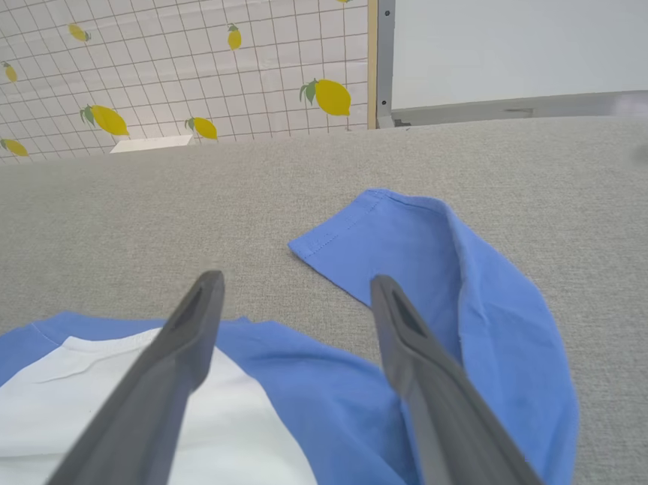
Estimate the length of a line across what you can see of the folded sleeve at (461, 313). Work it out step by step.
Physical span ≈ 19.8 cm
Endpoints: (348, 206), (577, 424)
Span in the image = sqrt((577 - 348)^2 + (424 - 206)^2) = 316 px
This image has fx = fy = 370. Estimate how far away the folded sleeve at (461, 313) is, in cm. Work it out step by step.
Depth = focal length * physical span / span in the image = 370 * 19.8 / 316 = 23.2 cm
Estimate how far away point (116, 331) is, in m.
0.253
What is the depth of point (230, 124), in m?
0.947
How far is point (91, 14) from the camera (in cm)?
79.6
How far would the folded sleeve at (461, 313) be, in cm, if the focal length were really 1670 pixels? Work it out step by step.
Depth = focal length * physical span / span in the image = 1670 * 19.8 / 316 = 104.6 cm
